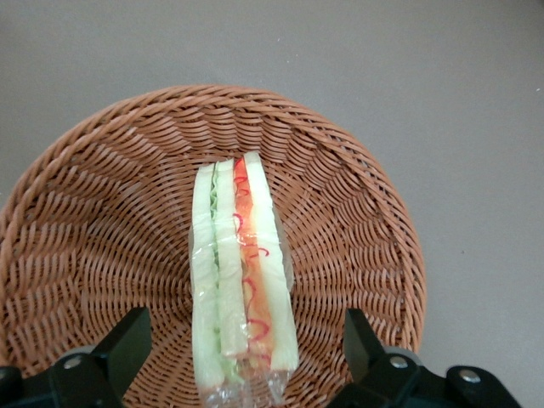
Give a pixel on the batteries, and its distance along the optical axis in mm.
I'd need a view that shows the batteries, and this one doesn't.
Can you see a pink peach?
no
Give the pixel coordinates of the basket.
x=102, y=229
Do you see a sandwich anywhere?
yes
